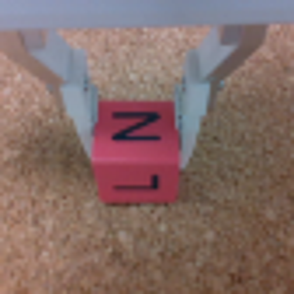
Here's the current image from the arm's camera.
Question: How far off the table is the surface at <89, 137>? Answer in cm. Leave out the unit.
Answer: 2.9

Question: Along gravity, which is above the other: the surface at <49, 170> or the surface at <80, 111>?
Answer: surface at <80, 111>

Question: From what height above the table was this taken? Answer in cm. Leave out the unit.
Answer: 15.7

